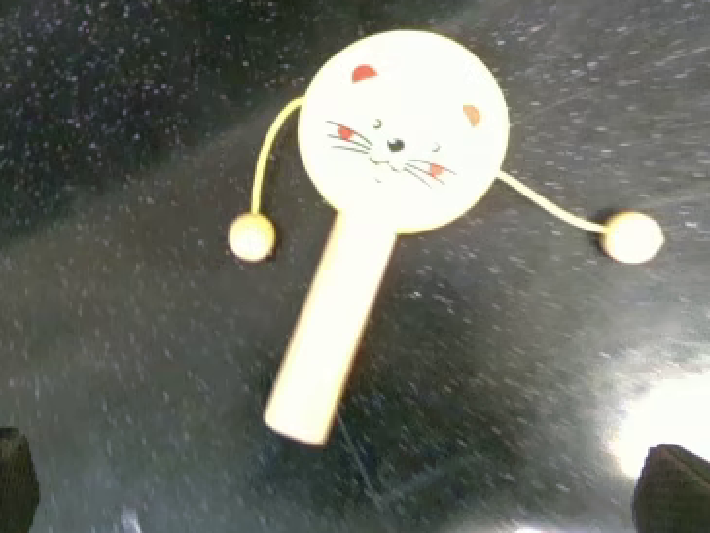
Query: depth from camera for the wooden rattle drum located at (x=368, y=228)
Use cm.
Result: I'd say 14.8 centimetres.
Query: How far are the point at (x=415, y=203) and the wooden rattle drum located at (x=368, y=228) from each other (cm)?
Result: roughly 1.2 centimetres
Query: So how far away from us is the point at (x=100, y=226) in this picture (cm)?
Result: Approximately 16.9 centimetres.
Query: In this picture, how far from the camera is the point at (x=578, y=220) (cm)?
Result: It's about 15.3 centimetres away.
Query: What's the range from the camera to the point at (x=617, y=236) (cm)?
Result: Looks like 14.9 centimetres.
Query: Give the depth of the point at (x=415, y=203) relative to the camera. Use cm.
Result: Around 14.8 centimetres.
Query: So how far away from us is the point at (x=24, y=191) in this picture (cm)?
Result: That's 17.2 centimetres.
